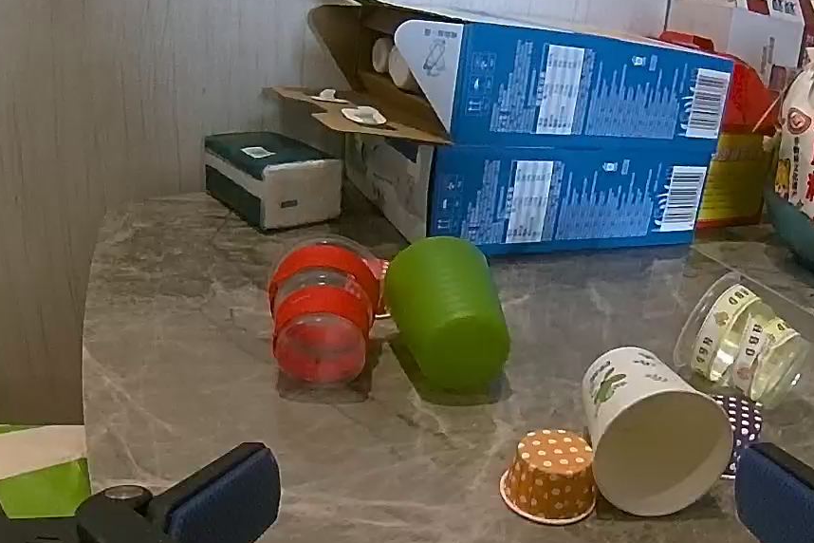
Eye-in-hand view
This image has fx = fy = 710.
The white paper cup at pixel x=652, y=434 doesn't move. Which way, right or left, does the green cup at pixel x=448, y=311 need to travel in the image to reach it?
right

the move from the green cup at pixel x=448, y=311 to the orange dotted cup at pixel x=552, y=475 in camera left/right, up/down, forward/back? In m, please. Positive means left and down and forward.
(-0.055, +0.073, -0.084)

For grasp planning: is the width of the orange dotted cup at pixel x=552, y=475 less than 0.019 m? (yes/no)
no

Tell me whether the green cup at pixel x=448, y=311 needs to go down or up in the image to reach the white paper cup at pixel x=652, y=434.
down

